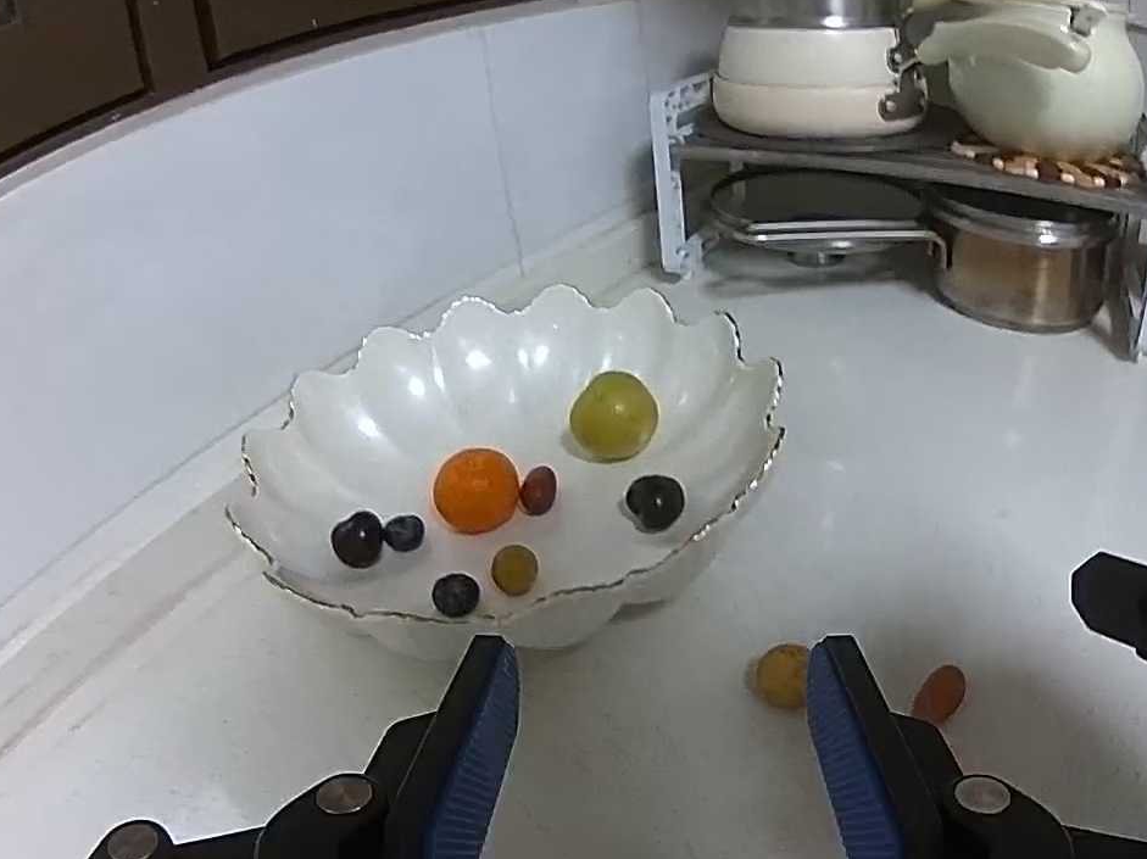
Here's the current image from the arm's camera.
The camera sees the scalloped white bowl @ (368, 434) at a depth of 42.9 cm.
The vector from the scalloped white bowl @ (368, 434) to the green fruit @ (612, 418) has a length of 15.3 cm.
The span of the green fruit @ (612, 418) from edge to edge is 4.9 cm.
